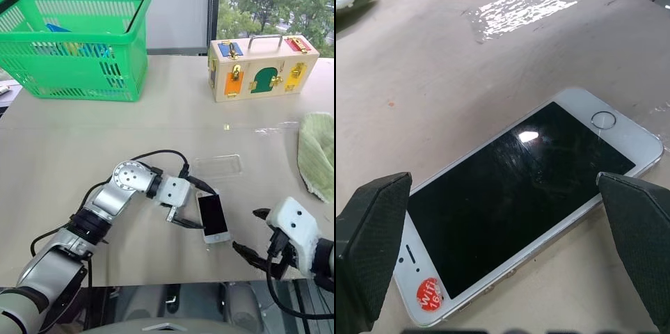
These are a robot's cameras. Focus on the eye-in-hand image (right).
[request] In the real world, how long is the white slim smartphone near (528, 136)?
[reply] Best guess, 11.9 cm.
